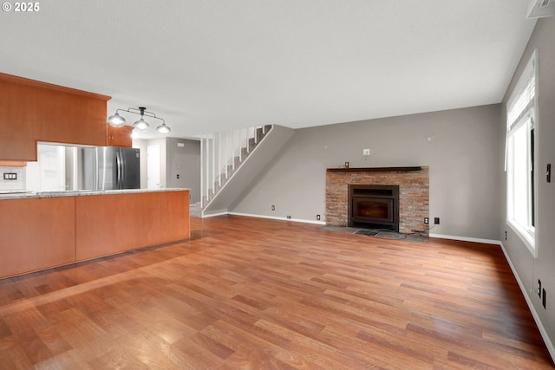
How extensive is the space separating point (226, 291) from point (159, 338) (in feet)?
2.87

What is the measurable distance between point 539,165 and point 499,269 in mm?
1992

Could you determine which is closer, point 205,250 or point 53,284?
point 53,284

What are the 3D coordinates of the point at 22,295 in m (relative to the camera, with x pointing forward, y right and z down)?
(2.67, -2.51, 1.09)

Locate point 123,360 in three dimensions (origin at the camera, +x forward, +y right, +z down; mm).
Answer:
(1727, -980, 1115)

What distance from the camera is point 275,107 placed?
4.74m

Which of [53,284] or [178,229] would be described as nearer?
[53,284]

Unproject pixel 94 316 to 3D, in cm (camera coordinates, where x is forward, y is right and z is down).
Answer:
(227, -153, 110)

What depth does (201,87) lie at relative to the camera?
3.69 meters

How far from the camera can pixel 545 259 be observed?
1983 mm

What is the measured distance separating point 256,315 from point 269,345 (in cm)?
42

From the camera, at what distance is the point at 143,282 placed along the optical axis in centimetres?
301

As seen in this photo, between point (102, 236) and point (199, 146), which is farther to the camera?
point (199, 146)

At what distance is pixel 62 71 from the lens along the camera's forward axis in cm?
310

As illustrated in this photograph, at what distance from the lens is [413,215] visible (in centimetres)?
544

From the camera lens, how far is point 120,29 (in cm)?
223

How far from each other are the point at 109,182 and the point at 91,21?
5321 millimetres

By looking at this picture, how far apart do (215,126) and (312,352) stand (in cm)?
547

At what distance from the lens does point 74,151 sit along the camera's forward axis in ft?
22.3

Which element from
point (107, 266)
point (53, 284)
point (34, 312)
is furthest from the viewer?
point (107, 266)

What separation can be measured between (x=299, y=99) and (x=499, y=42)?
247 centimetres

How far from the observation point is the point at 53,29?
2213 mm

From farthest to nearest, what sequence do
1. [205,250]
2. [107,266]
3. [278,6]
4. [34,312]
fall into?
[205,250], [107,266], [34,312], [278,6]
